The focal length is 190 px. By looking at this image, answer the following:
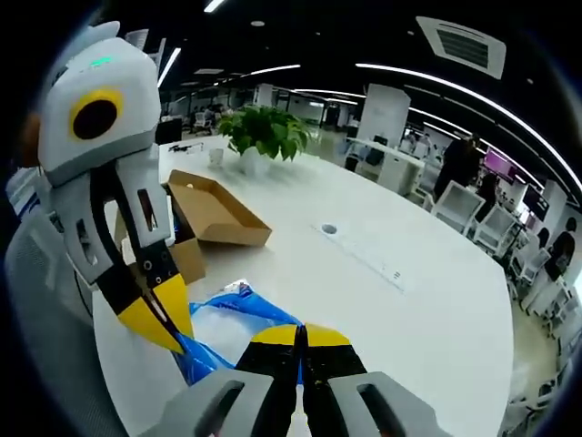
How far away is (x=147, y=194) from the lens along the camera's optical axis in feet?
0.283

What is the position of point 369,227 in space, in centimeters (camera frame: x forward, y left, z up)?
(56.0, -21.2, 2.0)

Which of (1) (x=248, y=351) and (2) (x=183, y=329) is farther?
(2) (x=183, y=329)

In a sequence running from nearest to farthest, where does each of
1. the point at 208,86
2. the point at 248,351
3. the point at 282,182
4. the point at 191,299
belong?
the point at 248,351 → the point at 191,299 → the point at 282,182 → the point at 208,86

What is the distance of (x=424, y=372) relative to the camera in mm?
208

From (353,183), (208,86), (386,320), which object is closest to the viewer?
(386,320)

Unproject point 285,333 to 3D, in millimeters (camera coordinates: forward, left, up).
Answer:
(89, 8, -51)

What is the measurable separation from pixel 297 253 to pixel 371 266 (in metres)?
0.171

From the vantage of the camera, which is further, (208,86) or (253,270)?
(208,86)

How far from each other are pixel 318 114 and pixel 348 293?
20.908ft

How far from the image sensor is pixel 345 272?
38.8 cm

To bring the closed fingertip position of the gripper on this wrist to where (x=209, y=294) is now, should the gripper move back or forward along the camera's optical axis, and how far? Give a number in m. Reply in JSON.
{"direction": "forward", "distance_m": 0.164}

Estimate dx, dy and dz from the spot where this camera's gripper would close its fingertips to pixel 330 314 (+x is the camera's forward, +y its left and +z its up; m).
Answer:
(0.174, -0.040, -0.081)

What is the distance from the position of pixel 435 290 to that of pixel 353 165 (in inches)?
149.83

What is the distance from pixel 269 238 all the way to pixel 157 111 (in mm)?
380

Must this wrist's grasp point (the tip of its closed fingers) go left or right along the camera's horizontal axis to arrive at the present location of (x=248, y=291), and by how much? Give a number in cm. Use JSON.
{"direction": "left", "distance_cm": 5.2}

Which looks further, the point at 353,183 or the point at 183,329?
the point at 353,183

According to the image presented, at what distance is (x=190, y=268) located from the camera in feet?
0.935

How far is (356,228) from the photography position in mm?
544

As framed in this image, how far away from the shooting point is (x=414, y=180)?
295.9 cm

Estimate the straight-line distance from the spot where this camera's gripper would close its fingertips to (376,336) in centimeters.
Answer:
21.9

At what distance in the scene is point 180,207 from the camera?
1.093 feet

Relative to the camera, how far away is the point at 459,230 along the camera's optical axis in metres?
1.510

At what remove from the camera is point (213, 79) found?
4.252 meters

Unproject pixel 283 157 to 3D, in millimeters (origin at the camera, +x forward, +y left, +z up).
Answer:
(729, 67, 308)

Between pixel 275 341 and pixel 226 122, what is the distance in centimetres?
78.8

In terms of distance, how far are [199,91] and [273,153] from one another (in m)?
6.429
